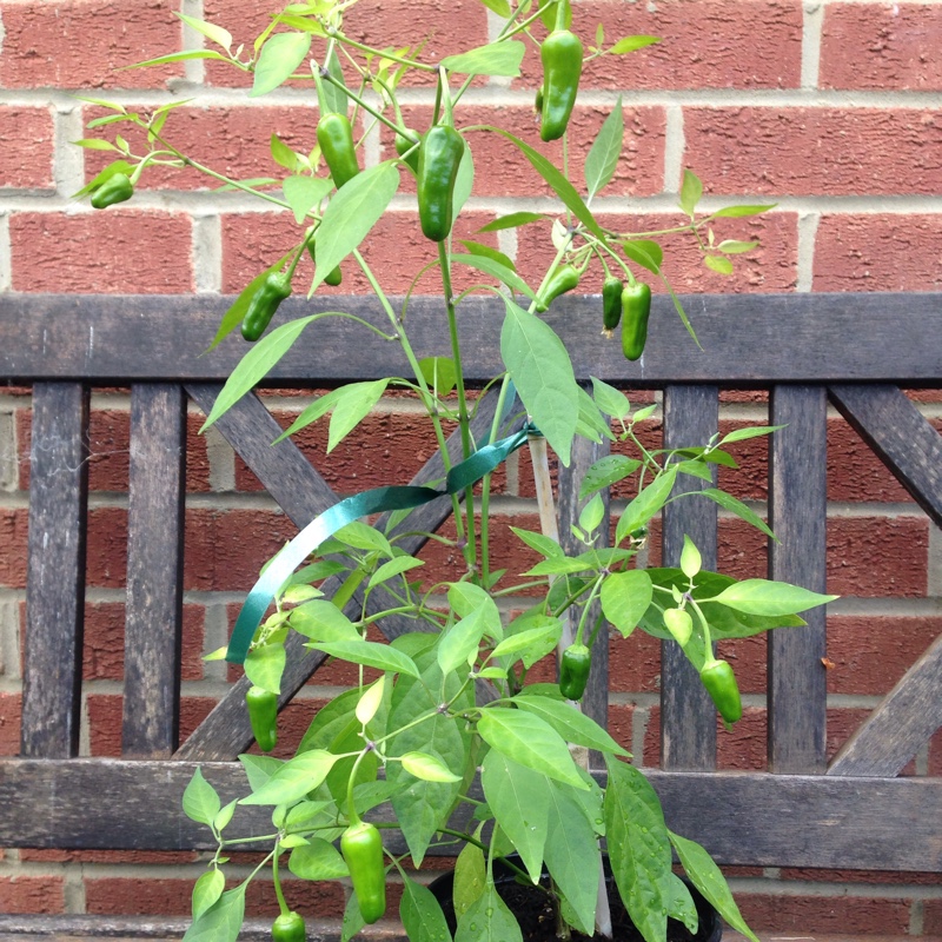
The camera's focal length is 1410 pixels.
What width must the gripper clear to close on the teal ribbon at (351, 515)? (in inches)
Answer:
Looks like 0.5in.
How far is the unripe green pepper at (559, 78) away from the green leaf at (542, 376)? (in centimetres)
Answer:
Somewhere around 14.6cm.
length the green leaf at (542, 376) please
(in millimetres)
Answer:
Looks like 87mm.
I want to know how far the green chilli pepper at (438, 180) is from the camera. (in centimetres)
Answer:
It's roughly 65.0cm from the lens.
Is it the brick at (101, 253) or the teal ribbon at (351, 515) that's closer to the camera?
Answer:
It looks like the teal ribbon is nearer.
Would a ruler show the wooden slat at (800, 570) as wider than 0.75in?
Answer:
yep
